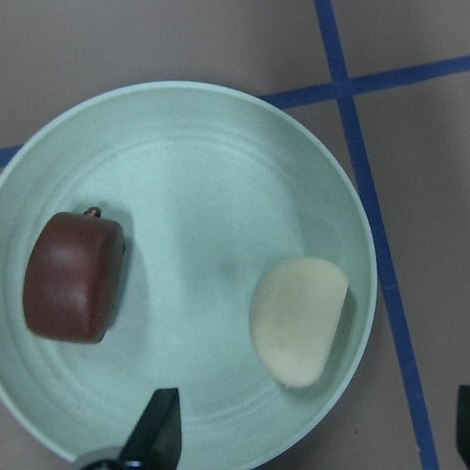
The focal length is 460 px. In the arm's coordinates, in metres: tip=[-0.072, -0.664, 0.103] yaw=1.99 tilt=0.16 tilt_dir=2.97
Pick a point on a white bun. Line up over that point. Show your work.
White bun: at (299, 319)
Spot straight below the gripper: (295, 359)
Gap right in the image ≈ 0.001 m
Gap up in the image ≈ 0.018 m
Image right, in the arm's axes = (cos(yaw), sin(yaw)) = (cos(1.99), sin(1.99)) = (-0.407, 0.913)
Image up, in the arm's axes = (-sin(yaw), cos(yaw)) = (-0.913, -0.407)
Move = gap right × image right + gap up × image up = 0.001 × (-0.407, 0.913) + 0.018 × (-0.913, -0.407) = (-0.017, -0.006) m
Goal = tip + move = (-0.072, -0.664) + (-0.017, -0.006) = (-0.089, -0.670) m
Length of the move = √((-0.017)² + (-0.006)²) = 0.018 m
Lined up before the move (within 0.02 m)? 0.018 < 0.02, so yes
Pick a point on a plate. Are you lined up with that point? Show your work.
Plate: at (208, 182)
Spot straight below the gripper: (295, 359)
Gap right in the image ≈ -0.043 m
Gap up in the image ≈ 0.088 m
Image right, in the arm's axes = (cos(yaw), sin(yaw)) = (cos(1.99), sin(1.99)) = (-0.407, 0.913)
Image up, in the arm's axes = (-sin(yaw), cos(yaw)) = (-0.913, -0.407)
Move = gap right × image right + gap up × image up = -0.043 × (-0.407, 0.913) + 0.088 × (-0.913, -0.407) = (-0.063, -0.075) m
Goal = tip + move = (-0.072, -0.664) + (-0.063, -0.075) = (-0.135, -0.739) m
Length of the move = √((-0.063)² + (-0.075)²) = 0.098 m
Lined up (within 0.02 m)? 0.098 ≥ 0.02, so no
